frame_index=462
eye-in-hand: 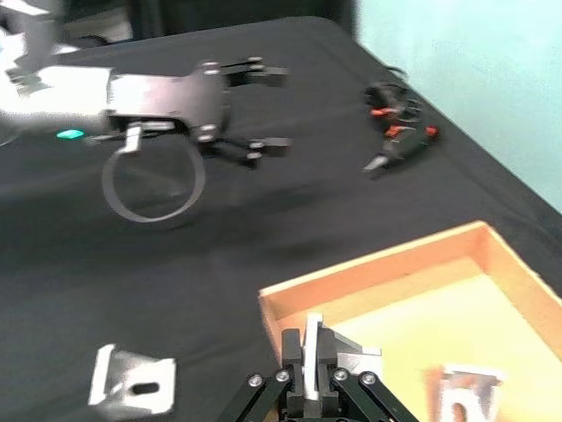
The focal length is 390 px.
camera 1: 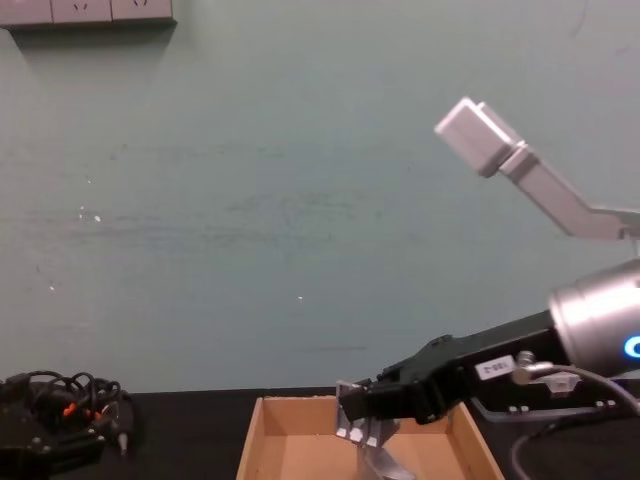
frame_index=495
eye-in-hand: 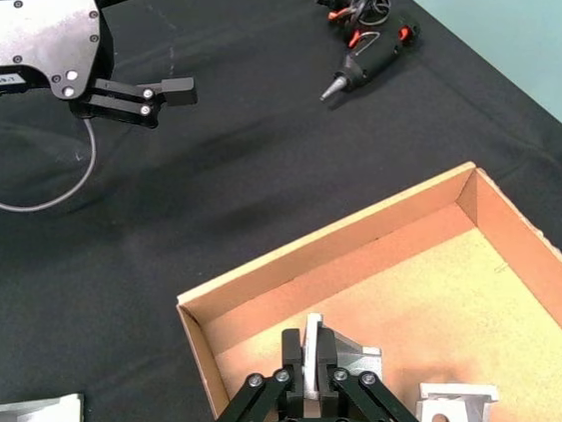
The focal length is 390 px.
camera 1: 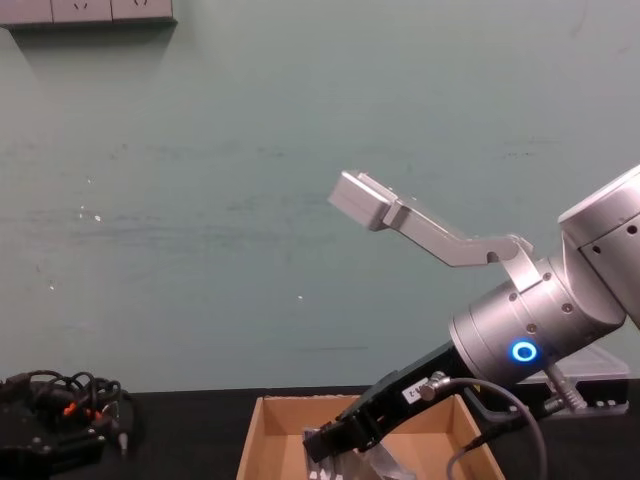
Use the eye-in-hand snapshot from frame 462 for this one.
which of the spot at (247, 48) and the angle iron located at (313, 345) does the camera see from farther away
The spot at (247, 48)
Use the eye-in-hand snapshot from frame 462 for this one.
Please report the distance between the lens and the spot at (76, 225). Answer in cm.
38.1 cm
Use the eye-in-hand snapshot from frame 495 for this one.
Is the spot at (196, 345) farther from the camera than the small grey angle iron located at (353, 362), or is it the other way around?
The spot at (196, 345)
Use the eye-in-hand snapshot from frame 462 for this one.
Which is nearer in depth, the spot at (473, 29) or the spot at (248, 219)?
The spot at (248, 219)
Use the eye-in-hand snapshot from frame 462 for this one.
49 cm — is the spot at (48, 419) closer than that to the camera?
Yep
